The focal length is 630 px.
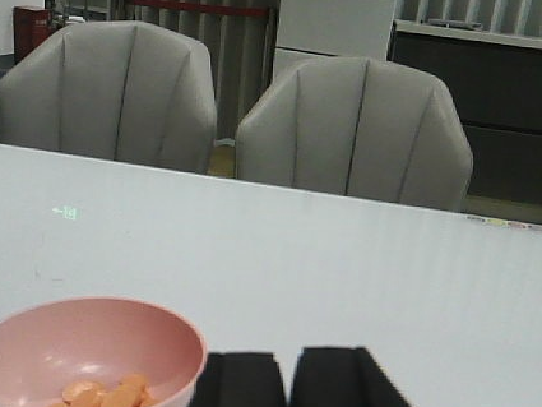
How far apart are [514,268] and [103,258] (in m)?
0.459

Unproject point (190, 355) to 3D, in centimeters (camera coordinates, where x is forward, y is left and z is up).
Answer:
(40.5, 5.2, -9.8)

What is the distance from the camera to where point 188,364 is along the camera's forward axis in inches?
15.91

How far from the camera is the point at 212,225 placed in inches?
29.34

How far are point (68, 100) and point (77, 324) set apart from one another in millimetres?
1075

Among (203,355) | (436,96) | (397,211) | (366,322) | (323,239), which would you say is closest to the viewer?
(203,355)

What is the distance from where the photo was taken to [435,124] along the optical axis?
1.241 metres

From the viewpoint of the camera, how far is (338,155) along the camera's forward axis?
1.335 meters

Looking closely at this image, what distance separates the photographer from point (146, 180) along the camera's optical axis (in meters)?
0.881

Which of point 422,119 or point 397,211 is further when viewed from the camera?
point 422,119

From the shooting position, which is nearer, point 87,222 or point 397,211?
point 87,222

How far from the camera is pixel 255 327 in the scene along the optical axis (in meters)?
0.531

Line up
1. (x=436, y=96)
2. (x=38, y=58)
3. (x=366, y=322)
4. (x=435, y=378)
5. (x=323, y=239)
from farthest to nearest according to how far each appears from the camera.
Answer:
(x=38, y=58) → (x=436, y=96) → (x=323, y=239) → (x=366, y=322) → (x=435, y=378)

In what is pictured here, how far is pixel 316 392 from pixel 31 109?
1.377 m

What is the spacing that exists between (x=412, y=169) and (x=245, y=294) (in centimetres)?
76.2

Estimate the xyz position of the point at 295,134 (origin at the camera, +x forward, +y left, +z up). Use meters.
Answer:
(1.314, -0.051, 0.143)

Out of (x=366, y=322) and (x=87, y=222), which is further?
(x=87, y=222)

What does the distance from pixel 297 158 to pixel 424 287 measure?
2.327 feet

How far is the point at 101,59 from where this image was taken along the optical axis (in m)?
1.409

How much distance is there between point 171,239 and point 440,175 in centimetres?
68.8

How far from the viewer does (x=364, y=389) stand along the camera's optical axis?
0.101 metres

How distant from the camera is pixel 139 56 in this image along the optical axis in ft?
4.625

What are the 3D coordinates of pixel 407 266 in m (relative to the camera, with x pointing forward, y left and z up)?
(0.694, -0.151, -0.069)
